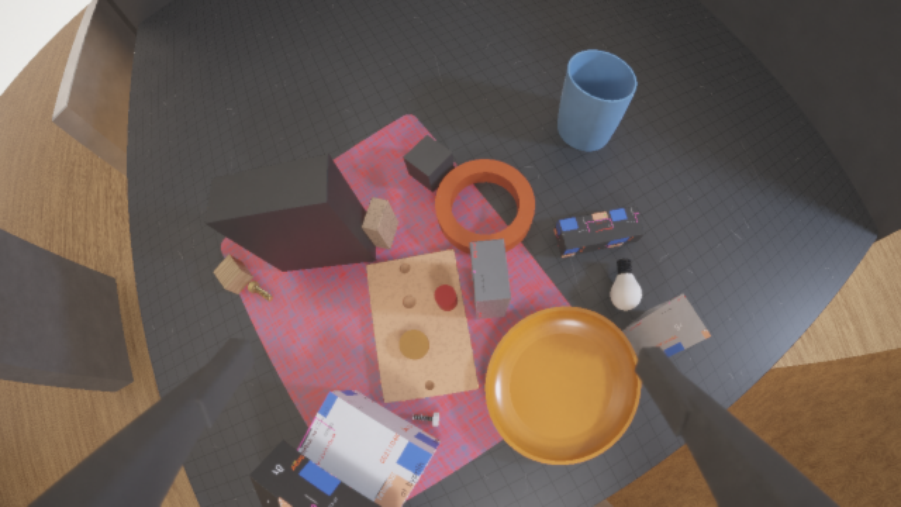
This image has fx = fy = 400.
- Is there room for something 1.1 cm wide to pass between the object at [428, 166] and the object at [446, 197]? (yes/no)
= no
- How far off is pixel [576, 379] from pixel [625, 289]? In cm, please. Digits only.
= 10.7
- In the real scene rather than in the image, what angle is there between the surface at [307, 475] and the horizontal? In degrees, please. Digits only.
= 42
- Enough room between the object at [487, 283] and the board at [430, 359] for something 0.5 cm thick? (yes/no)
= yes
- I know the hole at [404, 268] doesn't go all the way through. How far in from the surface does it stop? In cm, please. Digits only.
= 0.7
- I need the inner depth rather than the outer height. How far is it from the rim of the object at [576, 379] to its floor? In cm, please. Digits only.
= 1.9
